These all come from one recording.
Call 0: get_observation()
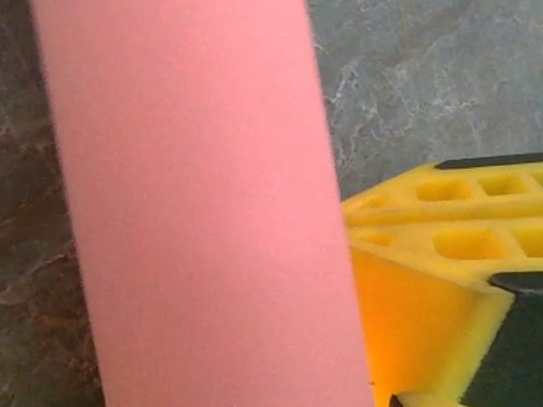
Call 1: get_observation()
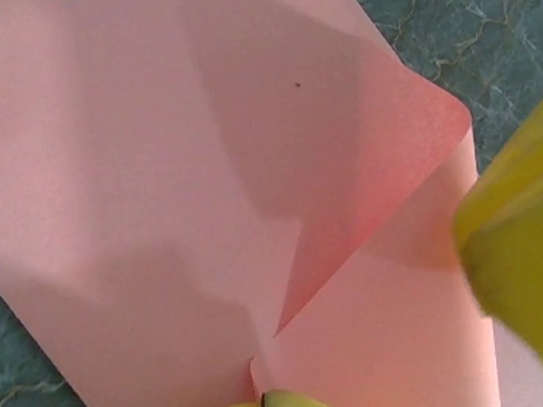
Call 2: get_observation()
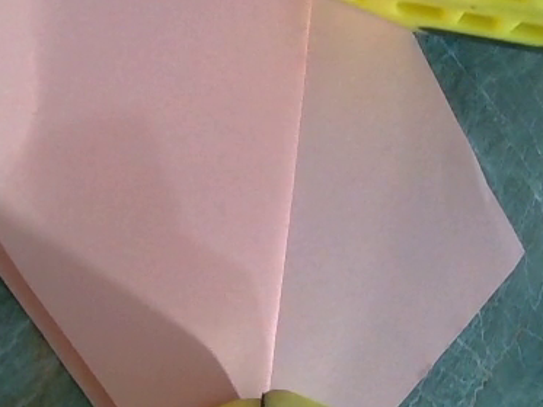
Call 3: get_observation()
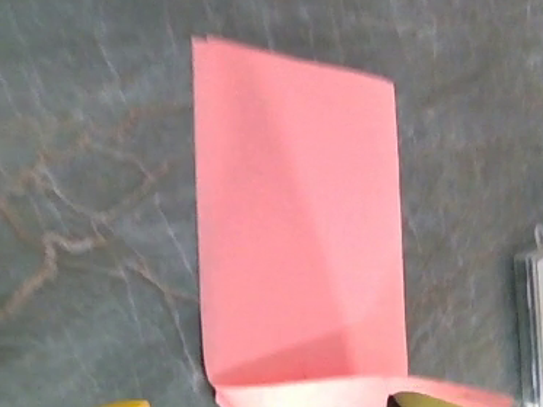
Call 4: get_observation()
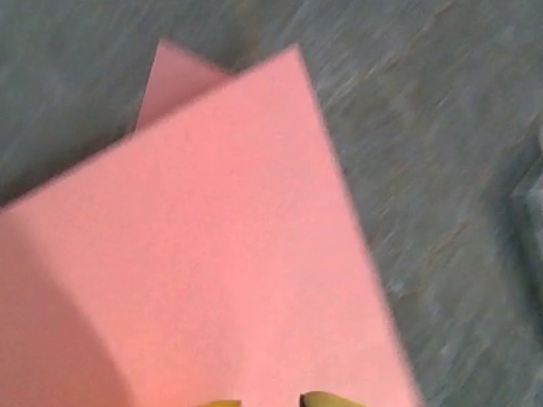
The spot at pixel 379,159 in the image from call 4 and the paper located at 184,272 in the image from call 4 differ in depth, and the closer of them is the paper located at 184,272 in the image from call 4.
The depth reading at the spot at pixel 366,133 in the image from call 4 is 5.6 in.
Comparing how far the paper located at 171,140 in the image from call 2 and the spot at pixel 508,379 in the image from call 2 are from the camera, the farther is the spot at pixel 508,379 in the image from call 2.
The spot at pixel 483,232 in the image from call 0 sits 3.9 in from the camera.
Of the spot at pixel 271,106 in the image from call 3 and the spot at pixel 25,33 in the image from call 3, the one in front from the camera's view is the spot at pixel 25,33 in the image from call 3.
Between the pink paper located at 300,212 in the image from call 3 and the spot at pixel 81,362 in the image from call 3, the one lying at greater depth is the pink paper located at 300,212 in the image from call 3.
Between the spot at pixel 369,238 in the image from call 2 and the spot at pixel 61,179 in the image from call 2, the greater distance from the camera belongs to the spot at pixel 369,238 in the image from call 2.
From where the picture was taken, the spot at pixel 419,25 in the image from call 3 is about 9.5 in away.
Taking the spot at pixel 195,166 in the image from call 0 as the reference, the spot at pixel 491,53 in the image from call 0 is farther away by 6.2 in.
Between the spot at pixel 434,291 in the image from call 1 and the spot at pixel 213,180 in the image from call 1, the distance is 2.0 in.
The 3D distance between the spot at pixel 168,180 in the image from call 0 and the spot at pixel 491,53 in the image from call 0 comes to 7.5 in.
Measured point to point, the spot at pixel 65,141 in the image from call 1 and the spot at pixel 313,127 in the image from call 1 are 2.0 in apart.
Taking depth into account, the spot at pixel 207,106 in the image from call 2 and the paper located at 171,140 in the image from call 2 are 0.4 in apart.
